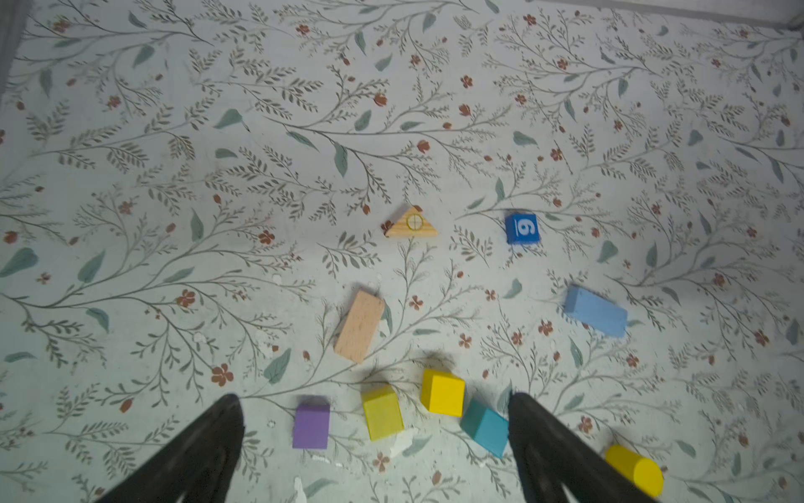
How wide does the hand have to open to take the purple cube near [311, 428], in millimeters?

approx. 30 mm

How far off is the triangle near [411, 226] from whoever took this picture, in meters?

approx. 0.299 m

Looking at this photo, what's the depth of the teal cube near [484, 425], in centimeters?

approx. 25.3 cm

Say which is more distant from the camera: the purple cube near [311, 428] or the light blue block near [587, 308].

the light blue block

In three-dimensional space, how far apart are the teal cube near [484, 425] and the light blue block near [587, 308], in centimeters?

approx. 16.5 cm

